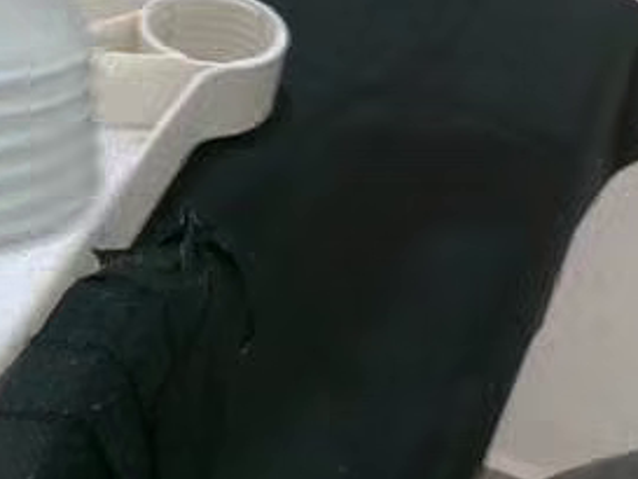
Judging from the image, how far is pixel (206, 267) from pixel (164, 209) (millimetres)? around 232 mm
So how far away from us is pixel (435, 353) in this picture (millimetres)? around 295 mm
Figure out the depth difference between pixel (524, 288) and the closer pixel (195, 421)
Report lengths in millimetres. around 238 mm
